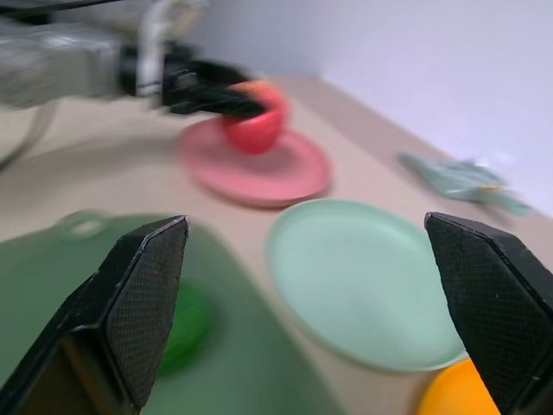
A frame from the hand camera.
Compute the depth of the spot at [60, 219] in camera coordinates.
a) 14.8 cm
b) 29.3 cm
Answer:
b
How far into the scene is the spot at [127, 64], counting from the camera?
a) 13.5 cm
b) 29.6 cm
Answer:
b
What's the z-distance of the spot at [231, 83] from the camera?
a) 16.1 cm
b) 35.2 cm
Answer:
b
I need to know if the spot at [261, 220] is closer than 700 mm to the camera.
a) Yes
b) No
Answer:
a
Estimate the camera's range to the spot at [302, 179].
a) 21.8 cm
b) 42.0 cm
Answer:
b
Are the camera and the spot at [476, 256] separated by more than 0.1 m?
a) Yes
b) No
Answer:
b
